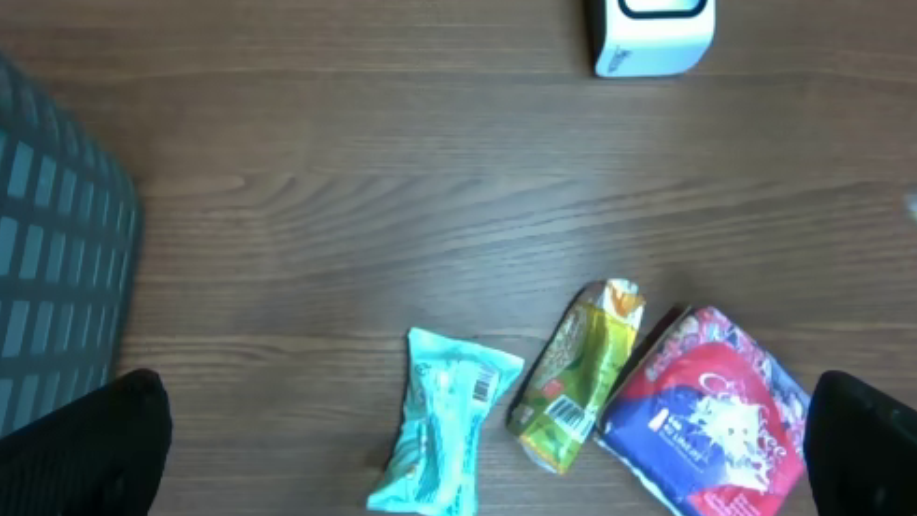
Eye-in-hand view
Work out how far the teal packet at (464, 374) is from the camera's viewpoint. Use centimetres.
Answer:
approx. 43.1 centimetres
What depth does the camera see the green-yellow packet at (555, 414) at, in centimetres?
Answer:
approx. 40.5 centimetres
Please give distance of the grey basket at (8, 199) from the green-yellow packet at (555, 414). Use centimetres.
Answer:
approx. 33.0 centimetres
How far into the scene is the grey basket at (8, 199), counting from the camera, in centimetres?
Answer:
approx. 27.3 centimetres
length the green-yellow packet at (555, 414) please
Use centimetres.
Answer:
approx. 13.6 centimetres
